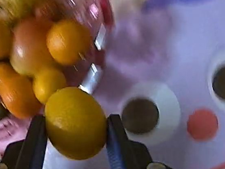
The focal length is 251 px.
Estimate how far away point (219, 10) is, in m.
0.238
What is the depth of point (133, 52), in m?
0.268
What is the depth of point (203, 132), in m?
0.221
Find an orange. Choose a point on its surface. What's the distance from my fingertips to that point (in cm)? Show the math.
Where the fingertips would meet: at (77, 125), depth ≈ 12.9 cm
Orange: at (75, 122), depth ≈ 11.1 cm
Forward = object depth - fingertip depth = 11.1 - 12.9 = -1.8 cm
Right of the fingertips ≈ -0.1 cm
Down from the fingertips ≈ -0.6 cm
Total distance = √(forward² + right² + down²) = √((-1.8)² + (-0.1)² + (-0.6)²) = 1.9 cm
